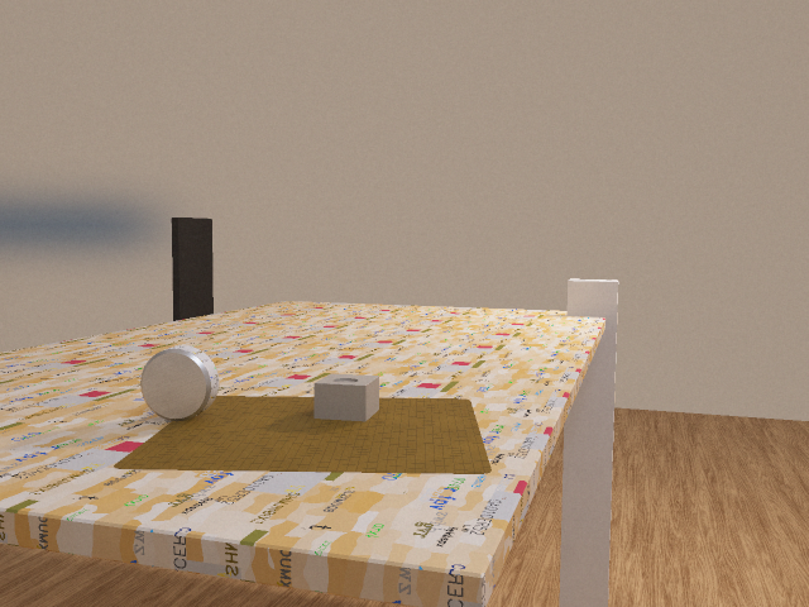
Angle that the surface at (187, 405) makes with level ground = 90°
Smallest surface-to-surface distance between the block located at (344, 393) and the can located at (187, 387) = 0.112 m
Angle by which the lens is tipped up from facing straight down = 85°
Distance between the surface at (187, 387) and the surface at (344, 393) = 0.179 m
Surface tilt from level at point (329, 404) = 90°
